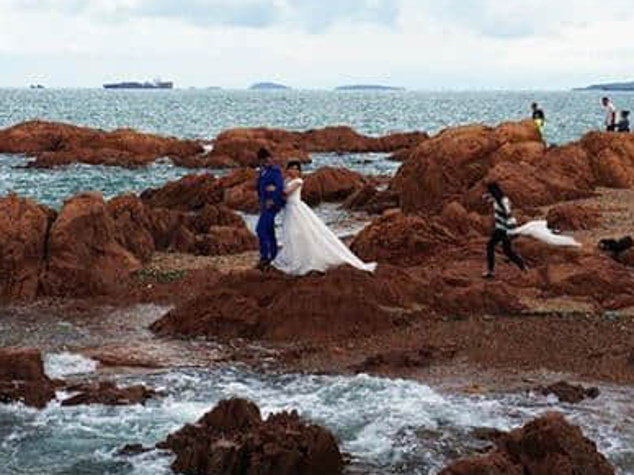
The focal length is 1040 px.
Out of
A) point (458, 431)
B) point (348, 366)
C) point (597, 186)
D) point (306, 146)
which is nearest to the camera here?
point (458, 431)

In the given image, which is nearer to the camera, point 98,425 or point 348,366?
point 98,425

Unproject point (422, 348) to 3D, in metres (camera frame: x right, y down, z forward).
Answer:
(1.54, 1.63, 15.37)

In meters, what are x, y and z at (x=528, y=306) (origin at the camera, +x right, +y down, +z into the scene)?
(3.51, 1.14, 17.49)

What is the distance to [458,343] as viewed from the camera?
1568 cm

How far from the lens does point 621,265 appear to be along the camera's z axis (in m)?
19.5

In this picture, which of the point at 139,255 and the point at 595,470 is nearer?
the point at 595,470

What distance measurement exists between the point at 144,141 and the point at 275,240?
1690 inches

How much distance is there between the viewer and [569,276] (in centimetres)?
1844

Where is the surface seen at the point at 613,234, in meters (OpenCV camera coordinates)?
(6.63, -0.08, 23.61)

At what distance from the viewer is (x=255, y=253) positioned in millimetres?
24016

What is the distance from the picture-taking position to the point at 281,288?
17.7 m

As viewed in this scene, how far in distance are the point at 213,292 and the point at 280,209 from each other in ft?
6.45

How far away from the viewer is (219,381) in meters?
14.4

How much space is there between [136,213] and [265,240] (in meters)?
6.61

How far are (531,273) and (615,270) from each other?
1.45m

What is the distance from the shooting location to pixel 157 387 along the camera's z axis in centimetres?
1403

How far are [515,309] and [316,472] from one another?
7316mm

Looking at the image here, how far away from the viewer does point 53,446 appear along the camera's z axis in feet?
38.8

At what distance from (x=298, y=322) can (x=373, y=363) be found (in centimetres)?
214

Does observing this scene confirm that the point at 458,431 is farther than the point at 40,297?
No

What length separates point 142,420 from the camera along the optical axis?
1267cm

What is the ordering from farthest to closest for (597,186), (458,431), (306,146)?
(306,146) > (597,186) > (458,431)
